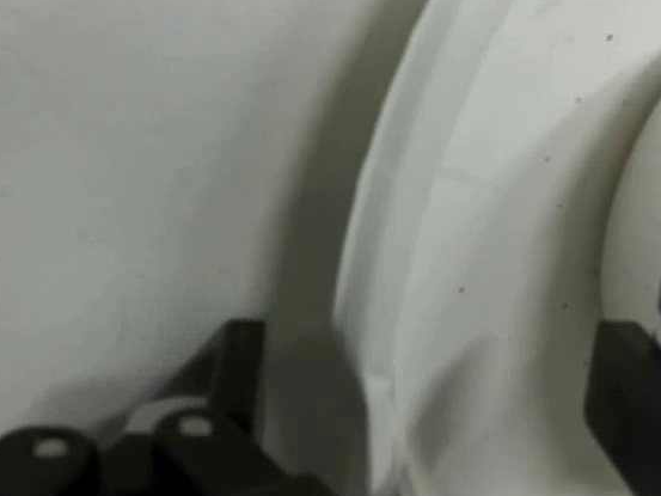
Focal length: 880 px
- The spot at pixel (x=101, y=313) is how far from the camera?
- Roughly 133 mm from the viewpoint.
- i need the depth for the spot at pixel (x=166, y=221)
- It's 136 mm away.
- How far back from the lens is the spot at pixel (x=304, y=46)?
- Depth: 142 mm.
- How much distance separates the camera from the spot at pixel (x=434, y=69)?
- Looks like 144 mm.
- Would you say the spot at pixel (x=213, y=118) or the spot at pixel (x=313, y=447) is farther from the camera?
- The spot at pixel (x=313, y=447), by depth.
